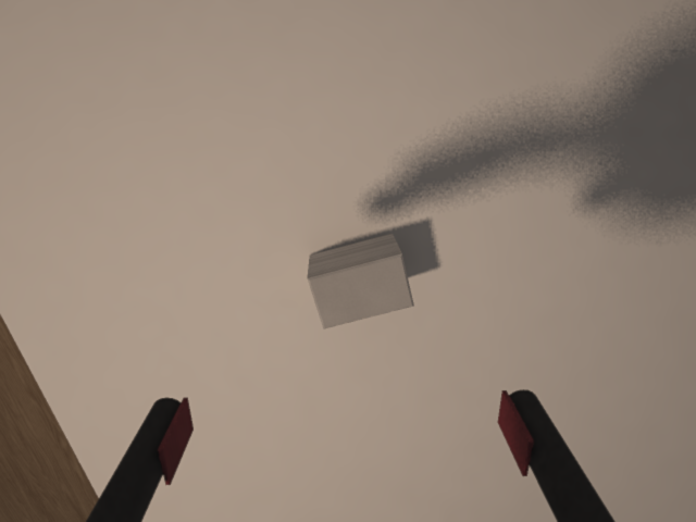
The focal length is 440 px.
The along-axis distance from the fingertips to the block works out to 10.1cm.
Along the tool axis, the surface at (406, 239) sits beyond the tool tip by 14.0cm.
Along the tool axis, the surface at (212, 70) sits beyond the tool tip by 14.0cm.
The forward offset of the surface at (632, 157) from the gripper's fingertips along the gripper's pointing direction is 14.6cm.
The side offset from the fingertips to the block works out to 0.8cm to the right.
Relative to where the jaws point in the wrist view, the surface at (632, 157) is 5.5cm up.
